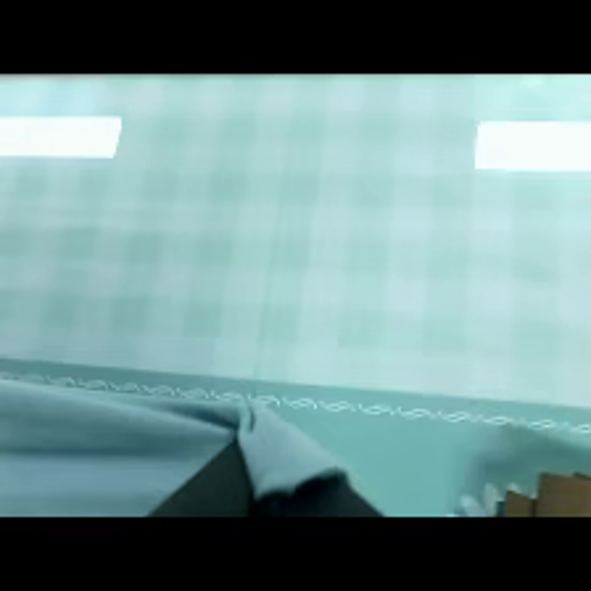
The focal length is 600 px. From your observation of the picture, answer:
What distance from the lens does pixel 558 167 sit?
62.1 centimetres

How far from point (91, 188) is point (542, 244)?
498 mm

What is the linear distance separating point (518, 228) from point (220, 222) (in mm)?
310

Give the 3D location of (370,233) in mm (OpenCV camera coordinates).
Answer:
(120, -100, 635)

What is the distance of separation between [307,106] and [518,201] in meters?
0.261

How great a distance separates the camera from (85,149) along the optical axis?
723mm

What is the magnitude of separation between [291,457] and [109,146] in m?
0.632

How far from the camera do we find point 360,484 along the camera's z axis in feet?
1.787

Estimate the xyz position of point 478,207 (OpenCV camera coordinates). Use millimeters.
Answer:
(229, -125, 624)

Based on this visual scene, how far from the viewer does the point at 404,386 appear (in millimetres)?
573

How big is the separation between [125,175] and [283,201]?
0.194 metres

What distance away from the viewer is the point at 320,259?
2.081 feet

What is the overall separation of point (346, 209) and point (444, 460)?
278mm

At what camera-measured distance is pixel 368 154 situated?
2.203 ft

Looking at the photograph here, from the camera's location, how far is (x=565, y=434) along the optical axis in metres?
0.534

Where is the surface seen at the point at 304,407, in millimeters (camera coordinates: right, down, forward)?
(46, 76, 581)

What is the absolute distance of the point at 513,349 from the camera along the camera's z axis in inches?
22.24

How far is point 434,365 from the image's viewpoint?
57.5 cm
